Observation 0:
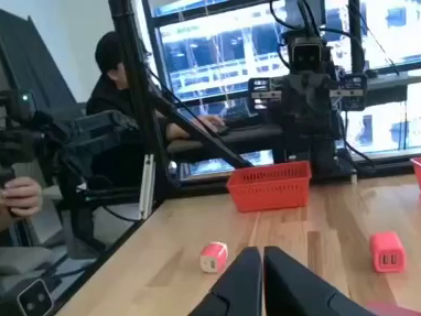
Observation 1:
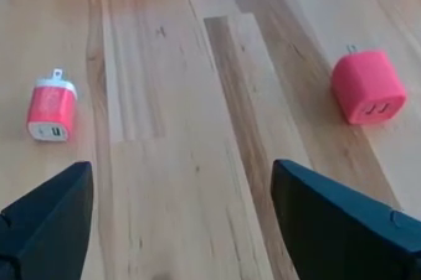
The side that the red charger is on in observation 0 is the right.
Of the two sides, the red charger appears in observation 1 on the left.
